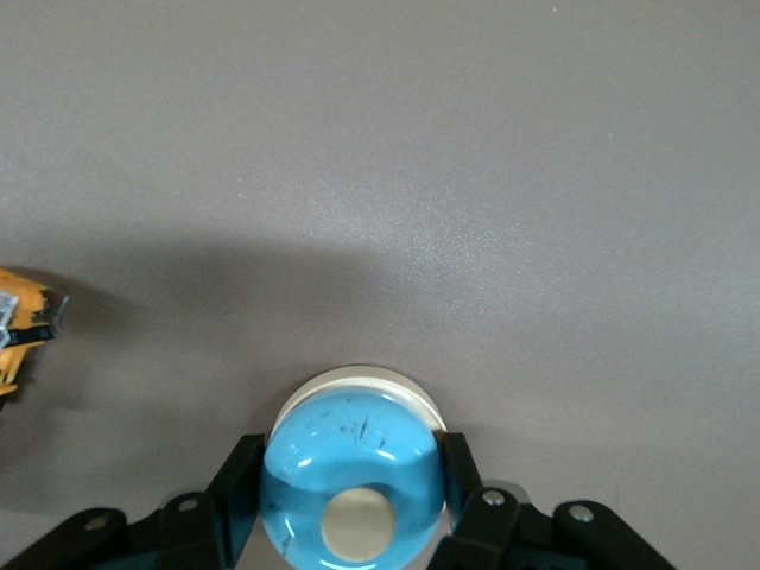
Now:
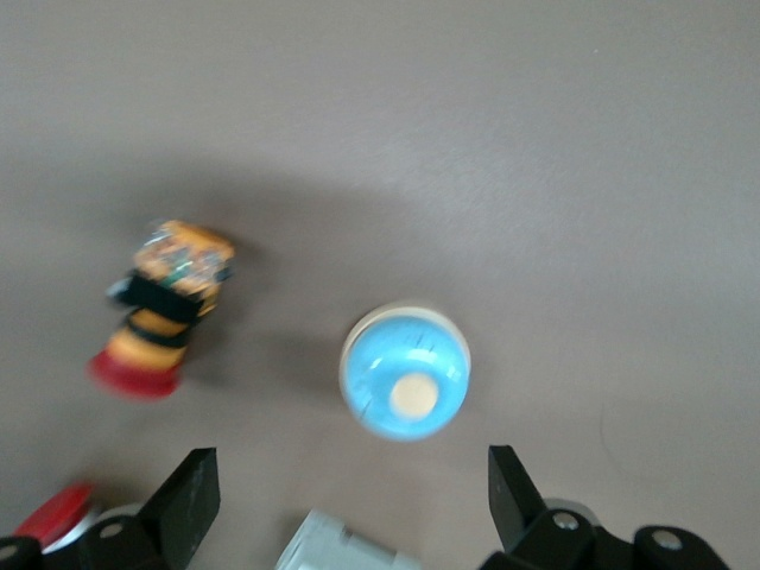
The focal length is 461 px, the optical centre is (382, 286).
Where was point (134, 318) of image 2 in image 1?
out of view
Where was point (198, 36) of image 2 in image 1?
out of view
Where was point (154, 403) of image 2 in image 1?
out of view
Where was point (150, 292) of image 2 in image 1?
out of view
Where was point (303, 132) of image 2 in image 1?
[160, 124]
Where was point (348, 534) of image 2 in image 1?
out of view
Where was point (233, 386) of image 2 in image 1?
[66, 508]
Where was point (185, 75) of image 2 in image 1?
out of view
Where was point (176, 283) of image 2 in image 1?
out of view
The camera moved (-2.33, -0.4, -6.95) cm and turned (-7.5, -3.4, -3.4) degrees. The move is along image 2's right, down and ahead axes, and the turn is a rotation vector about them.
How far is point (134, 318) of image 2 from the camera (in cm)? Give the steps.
Same point in image 1: out of view, so can't triangulate
Depth ≈ 20.0 cm
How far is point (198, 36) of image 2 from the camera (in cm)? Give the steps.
Same point in image 1: out of view, so can't triangulate
Depth ≈ 20.4 cm
